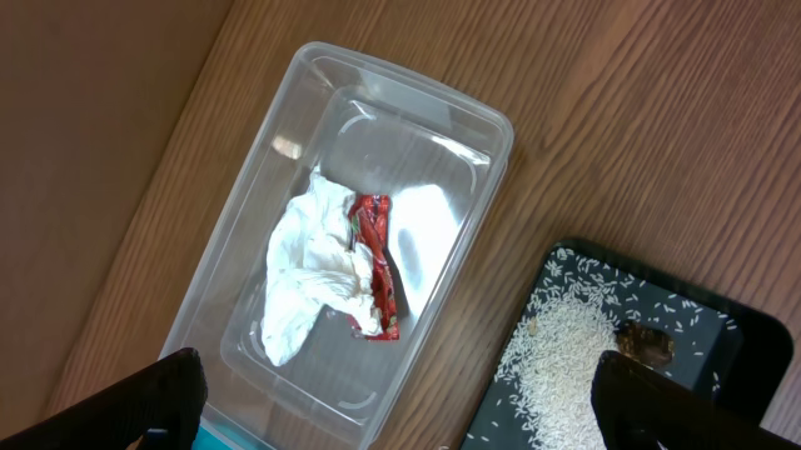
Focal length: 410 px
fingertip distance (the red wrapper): 29.8 cm
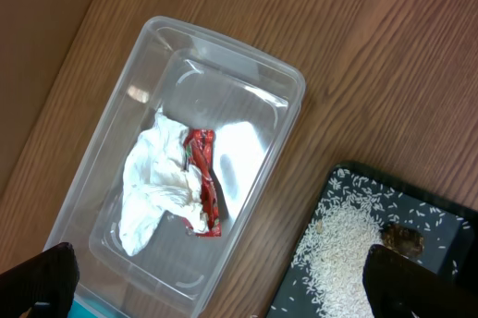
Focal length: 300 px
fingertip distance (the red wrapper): 29.8 cm
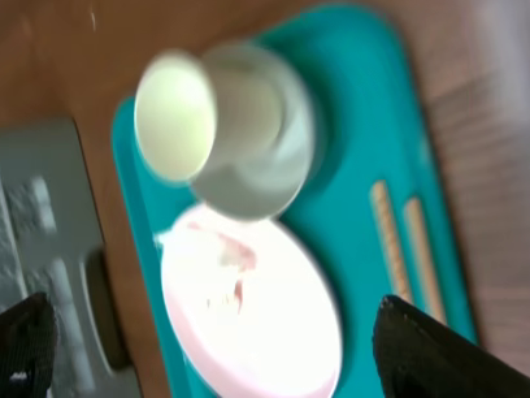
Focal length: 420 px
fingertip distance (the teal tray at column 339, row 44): 22.5 cm
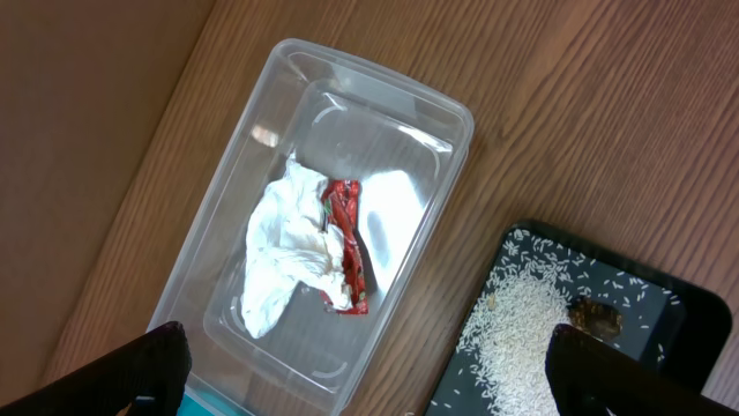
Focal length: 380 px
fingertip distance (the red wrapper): 29.8 cm
